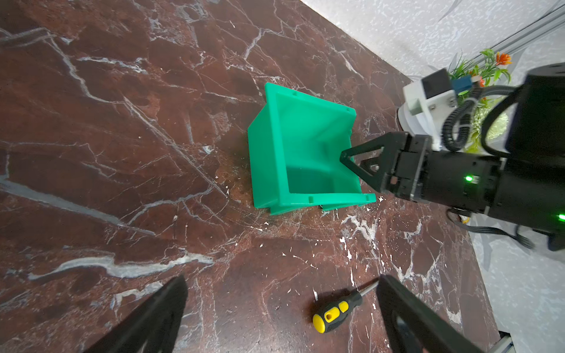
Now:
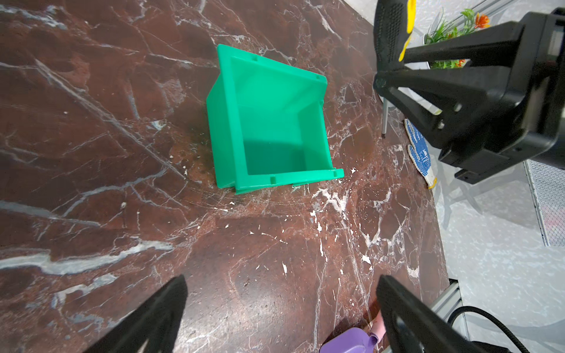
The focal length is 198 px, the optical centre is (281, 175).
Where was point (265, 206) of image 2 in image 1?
[296, 228]
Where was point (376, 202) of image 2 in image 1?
[406, 233]
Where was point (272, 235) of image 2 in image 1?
[303, 259]
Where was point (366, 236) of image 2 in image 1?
[398, 269]
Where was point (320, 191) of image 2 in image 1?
[349, 218]
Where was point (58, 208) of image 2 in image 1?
[125, 217]
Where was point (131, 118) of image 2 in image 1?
[187, 143]
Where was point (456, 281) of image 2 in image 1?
[508, 335]
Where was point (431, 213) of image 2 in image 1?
[468, 250]
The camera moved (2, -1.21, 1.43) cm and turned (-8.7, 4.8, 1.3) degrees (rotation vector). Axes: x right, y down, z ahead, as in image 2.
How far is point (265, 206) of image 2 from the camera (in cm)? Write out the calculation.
In image 1: (296, 228)
Lens distortion: small
With the camera's turn undone = (296, 228) rotated by (8.7, -4.8, -1.3) degrees = (280, 197)
Disparity in x = 280 - 265 = 15 px
Pixels from centre = 280 - 281 = -1 px
Depth = (focal length * move right - pixels from centre * move ahead) / disparity = (198 * 2 - (-1) * 1.43) / 15 = (396 - (-1.43)) / 15 = 397.43 / 15 = 26.5 cm
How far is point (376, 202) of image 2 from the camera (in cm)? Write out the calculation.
In image 1: (406, 233)
Lens distortion: small
With the camera's turn undone = (406, 233) rotated by (8.7, -4.8, -1.3) degrees = (381, 197)
Disparity in x = 381 - 376 = 5 px, too small to triangulate
Depth by eye ≈ 41.9 cm
